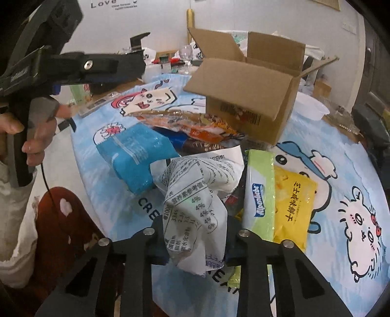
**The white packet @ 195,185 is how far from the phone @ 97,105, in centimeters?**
about 45.1cm

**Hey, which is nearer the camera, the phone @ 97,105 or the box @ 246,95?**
the box

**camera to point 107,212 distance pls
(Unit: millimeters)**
about 144mm

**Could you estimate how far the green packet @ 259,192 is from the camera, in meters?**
about 0.125m

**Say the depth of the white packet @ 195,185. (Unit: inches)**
about 3.2in

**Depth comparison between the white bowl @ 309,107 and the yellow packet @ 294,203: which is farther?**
the white bowl

